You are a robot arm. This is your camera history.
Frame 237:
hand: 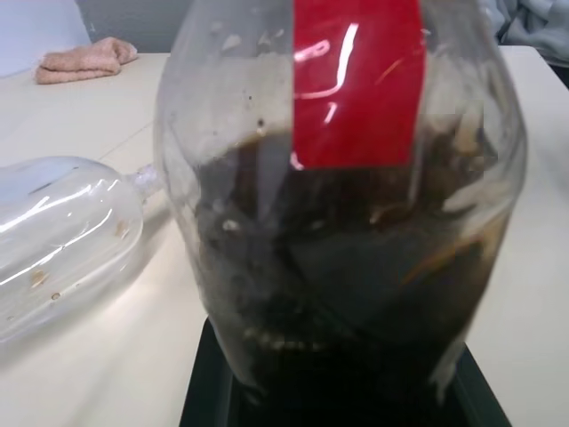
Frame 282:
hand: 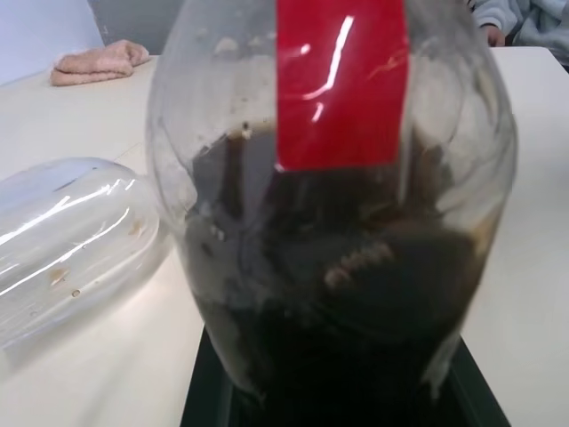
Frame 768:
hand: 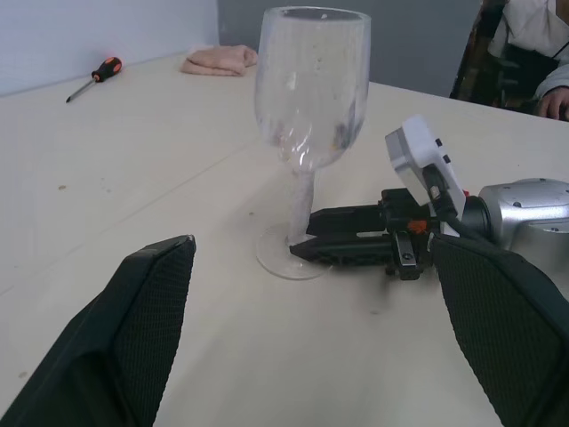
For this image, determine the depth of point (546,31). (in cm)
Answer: Approximately 97.4 cm.
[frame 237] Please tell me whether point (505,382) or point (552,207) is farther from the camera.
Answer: Point (552,207).
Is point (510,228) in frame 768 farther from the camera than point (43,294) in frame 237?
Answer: Yes.
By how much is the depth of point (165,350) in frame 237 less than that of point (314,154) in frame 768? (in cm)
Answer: 5.6 cm.
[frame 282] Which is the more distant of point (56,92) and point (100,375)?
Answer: Point (56,92).
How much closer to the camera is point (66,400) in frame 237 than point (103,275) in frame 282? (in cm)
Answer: 3.9 cm.
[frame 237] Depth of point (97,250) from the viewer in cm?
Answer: Approximately 17.4 cm.
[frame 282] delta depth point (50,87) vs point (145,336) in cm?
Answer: Approximately 38.7 cm.
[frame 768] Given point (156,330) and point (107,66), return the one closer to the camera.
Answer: Point (156,330).
